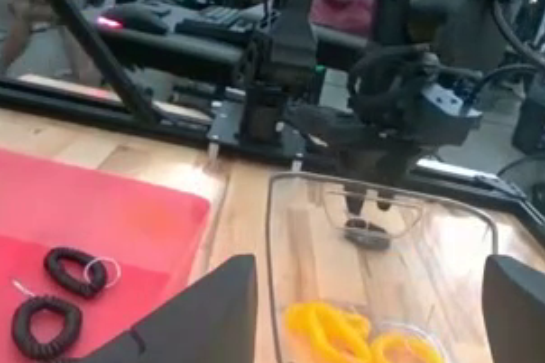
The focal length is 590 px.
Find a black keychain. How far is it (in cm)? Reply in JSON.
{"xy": [85, 288], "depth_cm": 39.7}
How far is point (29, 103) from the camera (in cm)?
72.4
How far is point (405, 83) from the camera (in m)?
0.491
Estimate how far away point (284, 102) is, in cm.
74.7
